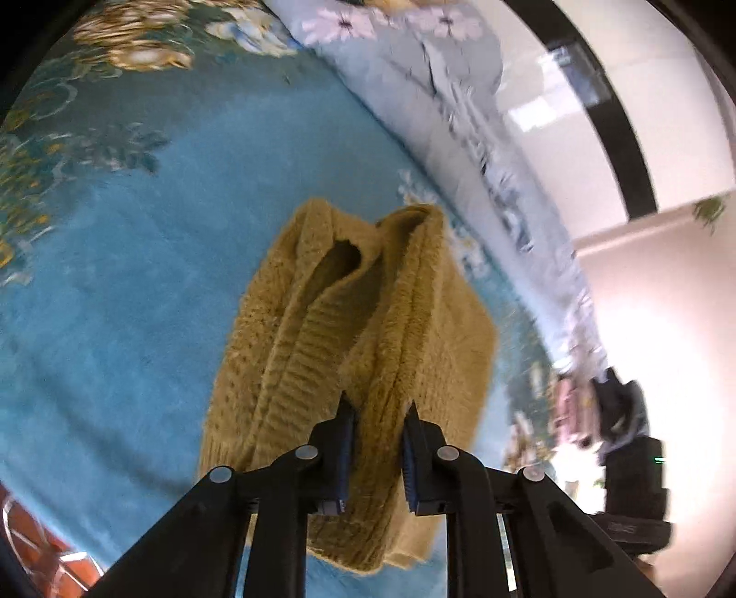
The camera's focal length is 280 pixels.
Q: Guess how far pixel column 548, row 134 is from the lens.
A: 114.6 centimeters
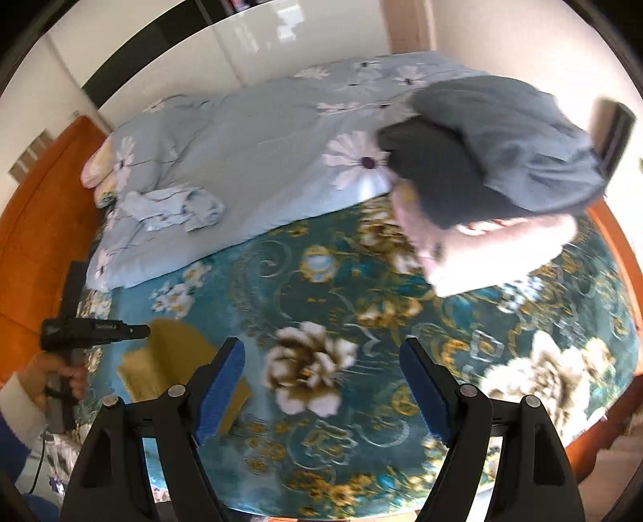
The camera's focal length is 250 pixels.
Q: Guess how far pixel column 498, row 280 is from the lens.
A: 33.3 centimeters
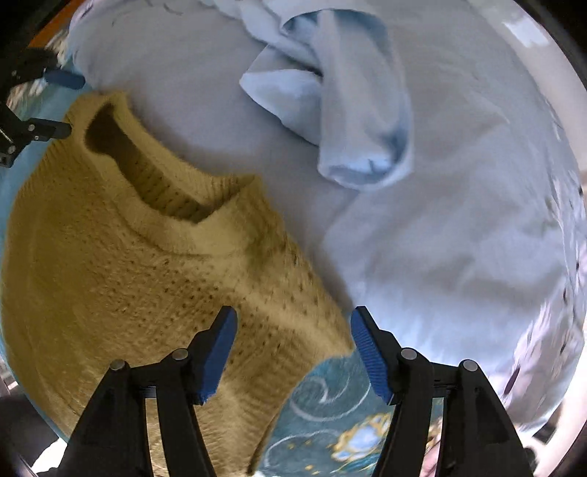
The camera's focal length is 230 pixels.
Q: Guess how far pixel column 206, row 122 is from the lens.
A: 13.6 centimeters
